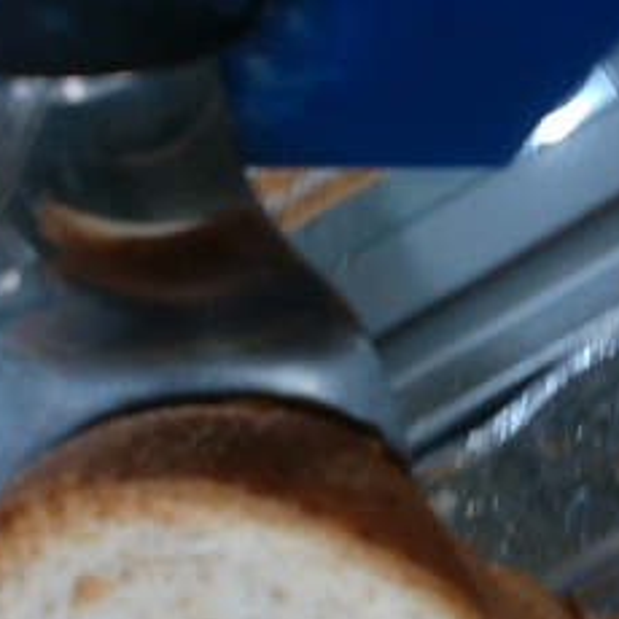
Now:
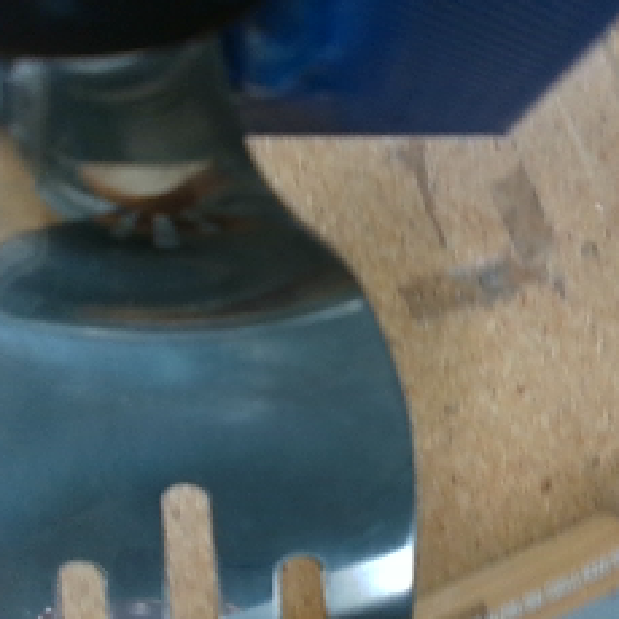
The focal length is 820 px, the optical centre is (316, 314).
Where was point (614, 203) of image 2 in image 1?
out of view
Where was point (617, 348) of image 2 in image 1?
out of view
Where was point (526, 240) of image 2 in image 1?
out of view
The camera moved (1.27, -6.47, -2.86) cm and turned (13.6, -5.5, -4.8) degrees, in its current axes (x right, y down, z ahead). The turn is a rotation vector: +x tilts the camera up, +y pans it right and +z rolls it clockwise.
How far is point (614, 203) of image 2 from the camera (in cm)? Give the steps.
Match in image 1: out of view, so can't triangulate
Depth ≈ 22.2 cm
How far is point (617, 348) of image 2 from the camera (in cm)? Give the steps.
Match in image 1: out of view, so can't triangulate
Depth ≈ 22.8 cm
